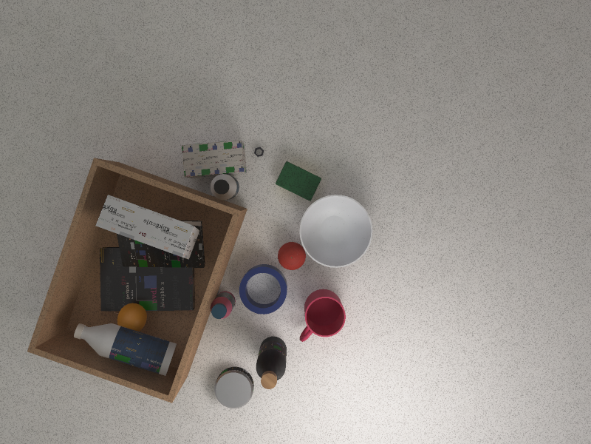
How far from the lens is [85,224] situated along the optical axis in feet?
4.071

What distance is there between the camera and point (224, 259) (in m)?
1.234

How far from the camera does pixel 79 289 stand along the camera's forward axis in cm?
136.2

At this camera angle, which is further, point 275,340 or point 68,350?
point 275,340

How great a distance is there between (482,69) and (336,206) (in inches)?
17.12

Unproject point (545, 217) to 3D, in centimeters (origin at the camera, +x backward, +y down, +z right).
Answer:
(-136.3, -0.9, 55.2)

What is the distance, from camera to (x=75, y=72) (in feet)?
4.420

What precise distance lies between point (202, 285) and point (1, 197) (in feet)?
1.584

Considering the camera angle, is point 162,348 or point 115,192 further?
point 115,192

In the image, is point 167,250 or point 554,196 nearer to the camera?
point 167,250

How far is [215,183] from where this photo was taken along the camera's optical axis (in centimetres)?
124.2

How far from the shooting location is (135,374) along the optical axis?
1253mm

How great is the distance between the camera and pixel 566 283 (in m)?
1.370

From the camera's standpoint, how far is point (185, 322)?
4.496 feet

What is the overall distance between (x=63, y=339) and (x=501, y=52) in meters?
1.125

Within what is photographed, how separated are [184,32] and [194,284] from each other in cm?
55.1

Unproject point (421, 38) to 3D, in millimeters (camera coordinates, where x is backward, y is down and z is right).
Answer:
(-1344, -400, 274)
